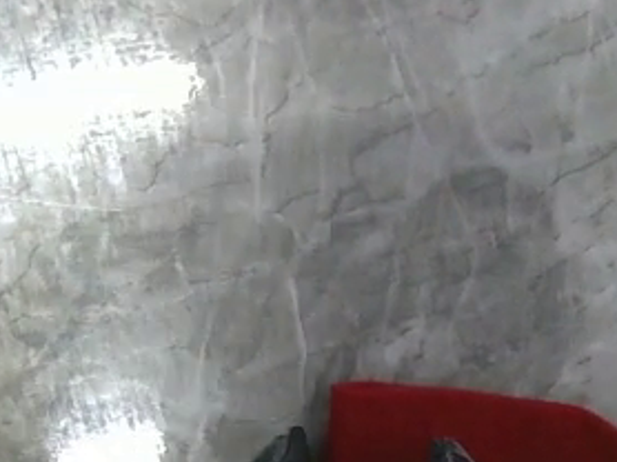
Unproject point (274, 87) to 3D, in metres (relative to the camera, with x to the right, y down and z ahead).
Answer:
(-0.005, -0.021, 0.138)

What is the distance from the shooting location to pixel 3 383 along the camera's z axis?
146 millimetres

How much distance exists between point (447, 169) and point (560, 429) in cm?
5.1

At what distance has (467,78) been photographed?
0.455 feet

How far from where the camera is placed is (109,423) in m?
0.148

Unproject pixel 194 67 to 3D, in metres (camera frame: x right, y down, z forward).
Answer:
(-0.017, -0.024, 0.137)

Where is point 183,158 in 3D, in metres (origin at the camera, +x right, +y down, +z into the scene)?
(-0.019, -0.011, 0.140)

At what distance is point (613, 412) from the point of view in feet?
0.496

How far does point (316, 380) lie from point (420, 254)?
28 millimetres

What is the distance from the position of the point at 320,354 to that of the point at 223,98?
1.74 inches

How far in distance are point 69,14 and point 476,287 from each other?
75 mm

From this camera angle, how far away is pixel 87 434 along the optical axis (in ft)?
0.486

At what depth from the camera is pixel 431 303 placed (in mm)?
146

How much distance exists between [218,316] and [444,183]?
0.043m

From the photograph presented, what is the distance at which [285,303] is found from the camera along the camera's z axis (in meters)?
0.145

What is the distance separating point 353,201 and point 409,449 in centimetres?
4.5

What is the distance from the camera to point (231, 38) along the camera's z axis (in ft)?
0.448

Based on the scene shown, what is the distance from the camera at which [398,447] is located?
0.149 m
